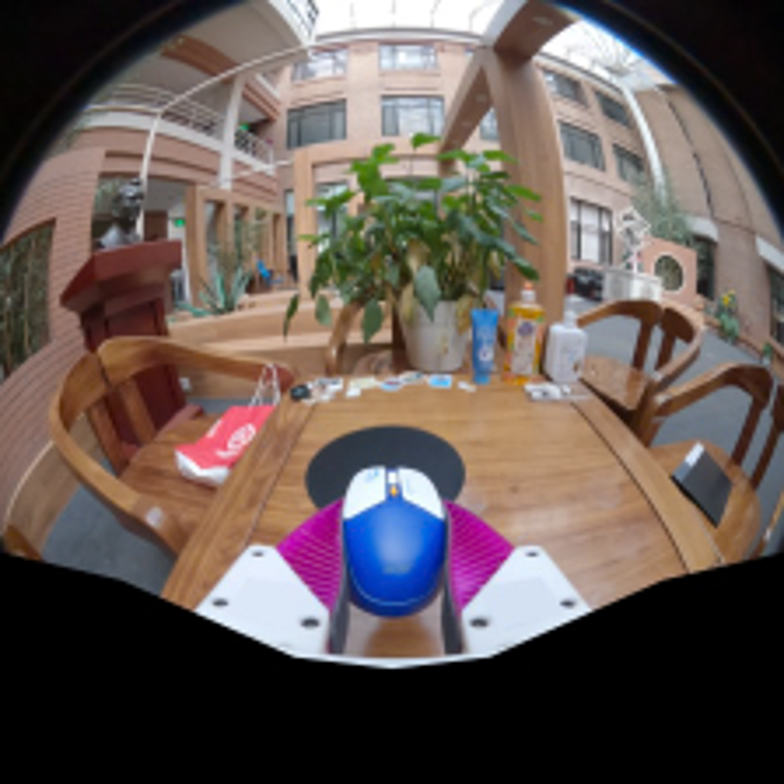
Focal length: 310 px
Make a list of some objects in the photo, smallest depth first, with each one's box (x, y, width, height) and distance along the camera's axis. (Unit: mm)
1. black round mouse pad: [304, 427, 162, 81], 425 mm
2. orange liquid bottle: [504, 280, 42, 105], 576 mm
3. red and white bag: [175, 368, 105, 118], 581 mm
4. white plastic bottle: [546, 312, 42, 73], 592 mm
5. blue tube: [472, 308, 25, 77], 597 mm
6. potted green plant: [301, 144, 241, 227], 838 mm
7. wooden chair: [578, 301, 126, 133], 940 mm

